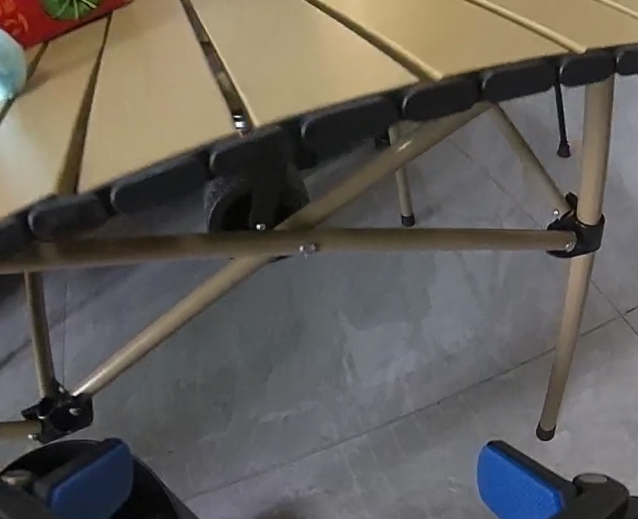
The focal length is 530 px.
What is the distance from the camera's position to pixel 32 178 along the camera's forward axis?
0.171 metres

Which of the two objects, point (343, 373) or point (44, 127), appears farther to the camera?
point (343, 373)

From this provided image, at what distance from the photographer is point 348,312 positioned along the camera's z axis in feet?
2.518

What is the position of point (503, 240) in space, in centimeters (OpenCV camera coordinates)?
(12.1, -1.4, 33.5)

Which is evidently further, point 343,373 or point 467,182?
point 467,182

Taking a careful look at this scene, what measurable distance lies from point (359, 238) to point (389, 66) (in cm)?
13.9

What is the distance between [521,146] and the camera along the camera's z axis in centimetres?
40.4

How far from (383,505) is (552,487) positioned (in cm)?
51.4

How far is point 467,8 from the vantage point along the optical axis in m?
0.212

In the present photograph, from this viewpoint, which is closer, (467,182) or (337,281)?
(337,281)

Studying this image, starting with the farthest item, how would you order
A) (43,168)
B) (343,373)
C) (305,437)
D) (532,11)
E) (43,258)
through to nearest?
(343,373) > (305,437) > (43,258) > (532,11) > (43,168)

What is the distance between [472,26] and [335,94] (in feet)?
0.248

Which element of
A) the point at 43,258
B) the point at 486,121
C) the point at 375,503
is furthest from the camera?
the point at 486,121

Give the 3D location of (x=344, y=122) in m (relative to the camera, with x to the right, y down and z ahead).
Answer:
(0.008, -0.042, 0.159)

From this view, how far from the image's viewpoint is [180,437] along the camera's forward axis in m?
0.666

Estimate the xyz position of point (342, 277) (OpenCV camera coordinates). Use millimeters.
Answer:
(36, 28, 824)

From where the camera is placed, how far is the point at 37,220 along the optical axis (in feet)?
0.491

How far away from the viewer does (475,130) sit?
1.062m

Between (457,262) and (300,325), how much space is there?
25.7 cm

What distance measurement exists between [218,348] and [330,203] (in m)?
0.523

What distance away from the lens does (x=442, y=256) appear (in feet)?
2.669

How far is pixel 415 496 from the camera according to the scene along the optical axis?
547 millimetres

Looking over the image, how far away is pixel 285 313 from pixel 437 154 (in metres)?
0.464
